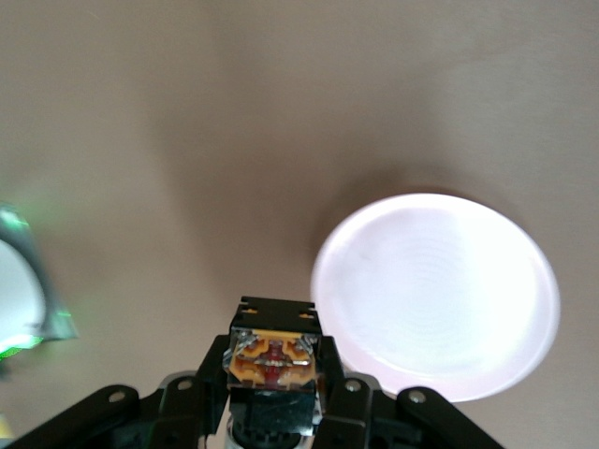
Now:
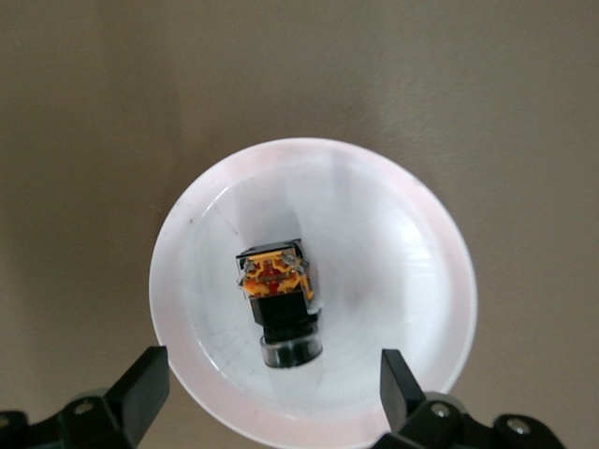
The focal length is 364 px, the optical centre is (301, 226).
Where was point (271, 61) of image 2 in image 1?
[372, 138]
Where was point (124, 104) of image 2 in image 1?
[274, 182]
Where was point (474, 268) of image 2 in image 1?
[554, 264]
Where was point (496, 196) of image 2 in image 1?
[564, 209]
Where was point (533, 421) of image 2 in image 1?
on the gripper
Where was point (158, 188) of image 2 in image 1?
[305, 234]
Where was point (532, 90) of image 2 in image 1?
[585, 124]
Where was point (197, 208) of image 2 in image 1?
[336, 247]
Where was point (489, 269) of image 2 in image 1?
[566, 263]
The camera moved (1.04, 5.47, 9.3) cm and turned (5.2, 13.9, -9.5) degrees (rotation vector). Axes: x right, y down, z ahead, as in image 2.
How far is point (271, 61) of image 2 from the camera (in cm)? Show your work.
Match in image 1: (372, 138)
Lens distortion: small
With the camera's turn undone = (372, 138) rotated by (-5.2, -13.9, 9.5) degrees = (293, 179)
Disparity in y = 179 - 61 = 118 px
Pixels from centre = 179 - 226 = -47 px
Depth = (focal length × move down - pixels from centre × move ahead) / disparity = (364 × 5.47 - (-47) × 9.3) / 118 = (1991.08 - (-437.1)) / 118 = 2428.18 / 118 = 20.6 cm
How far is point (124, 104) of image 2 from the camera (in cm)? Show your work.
Match in image 1: (274, 182)
Lens distortion: small
With the camera's turn undone = (274, 182) rotated by (-5.2, -13.9, 9.5) degrees = (188, 202)
Disparity in y = 202 - 104 = 98 px
Pixels from centre = 202 - 226 = -24 px
Depth = (focal length × move down - pixels from centre × move ahead) / disparity = (364 × 5.47 - (-24) × 9.3) / 98 = (1991.08 - (-223.2)) / 98 = 2214.28 / 98 = 22.6 cm
